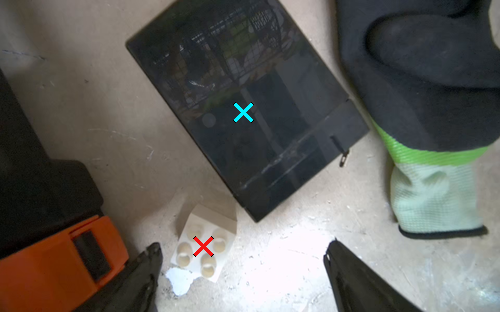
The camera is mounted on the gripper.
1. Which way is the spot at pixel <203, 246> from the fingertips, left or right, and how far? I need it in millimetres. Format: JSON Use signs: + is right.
{"right_mm": -34}
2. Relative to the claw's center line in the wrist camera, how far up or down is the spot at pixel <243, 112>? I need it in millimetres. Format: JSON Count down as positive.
{"down_mm": -67}
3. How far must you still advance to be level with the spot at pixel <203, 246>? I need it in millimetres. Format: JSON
{"answer_mm": 25}
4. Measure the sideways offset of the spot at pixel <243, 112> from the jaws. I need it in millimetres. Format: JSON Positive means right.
{"right_mm": -2}
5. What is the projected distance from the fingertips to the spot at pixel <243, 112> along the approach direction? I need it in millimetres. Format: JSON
{"answer_mm": 20}
